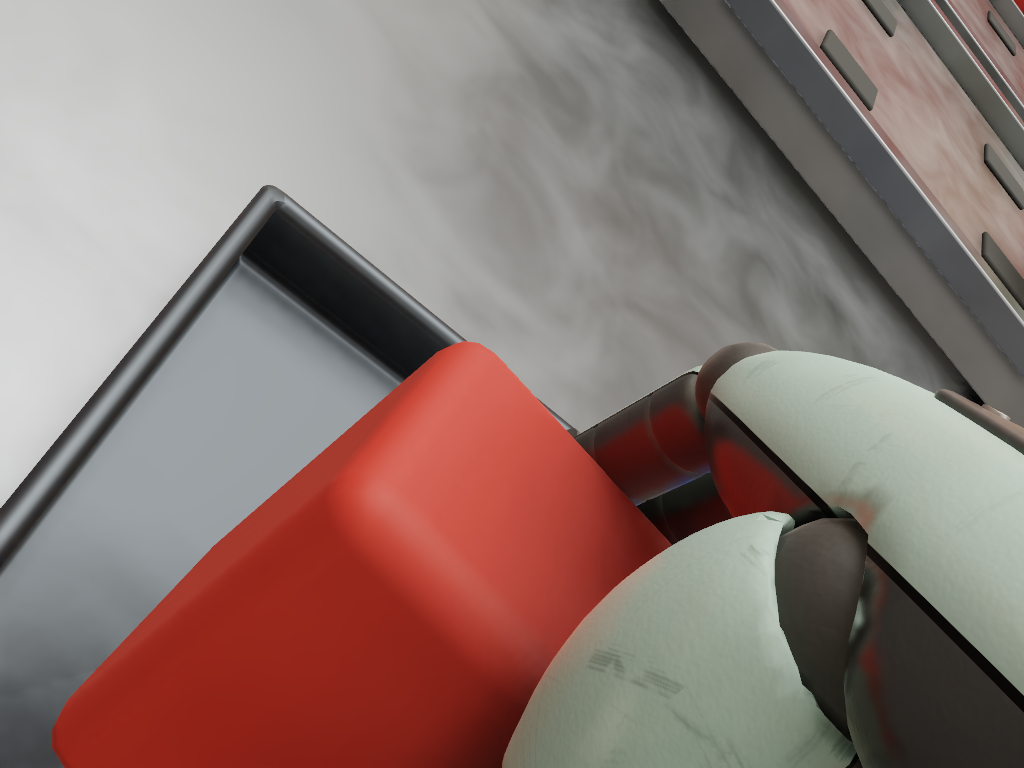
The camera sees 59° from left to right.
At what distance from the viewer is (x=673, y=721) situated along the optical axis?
0.246 ft

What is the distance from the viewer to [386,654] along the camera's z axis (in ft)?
0.324

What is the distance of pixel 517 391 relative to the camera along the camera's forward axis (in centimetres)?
13.0

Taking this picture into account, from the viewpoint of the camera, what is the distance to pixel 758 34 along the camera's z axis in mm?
492

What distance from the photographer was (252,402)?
0.230 metres

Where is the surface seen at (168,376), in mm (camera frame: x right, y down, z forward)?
(-82, -2, 219)

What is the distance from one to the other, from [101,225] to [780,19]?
1.263 ft

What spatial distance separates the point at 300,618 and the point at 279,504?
26mm

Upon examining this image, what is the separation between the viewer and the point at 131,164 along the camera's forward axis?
24.4 centimetres

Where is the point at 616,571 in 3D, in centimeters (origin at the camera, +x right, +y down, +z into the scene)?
(1.4, 2.5, 12.0)

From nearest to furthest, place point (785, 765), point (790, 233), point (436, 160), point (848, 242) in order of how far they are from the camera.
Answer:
point (785, 765) → point (436, 160) → point (790, 233) → point (848, 242)

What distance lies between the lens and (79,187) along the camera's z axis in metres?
0.231

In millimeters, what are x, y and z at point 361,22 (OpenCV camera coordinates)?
(-55, -133, 335)

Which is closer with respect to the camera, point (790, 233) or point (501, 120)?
point (501, 120)

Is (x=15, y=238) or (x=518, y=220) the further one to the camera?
(x=518, y=220)

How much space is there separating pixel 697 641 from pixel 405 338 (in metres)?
0.187

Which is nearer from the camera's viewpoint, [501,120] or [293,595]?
[293,595]

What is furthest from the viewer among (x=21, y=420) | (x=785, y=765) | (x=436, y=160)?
(x=436, y=160)

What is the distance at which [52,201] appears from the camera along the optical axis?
0.224m

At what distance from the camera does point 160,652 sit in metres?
0.109

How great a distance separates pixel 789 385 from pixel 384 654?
0.173 ft

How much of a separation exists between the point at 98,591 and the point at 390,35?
236 millimetres
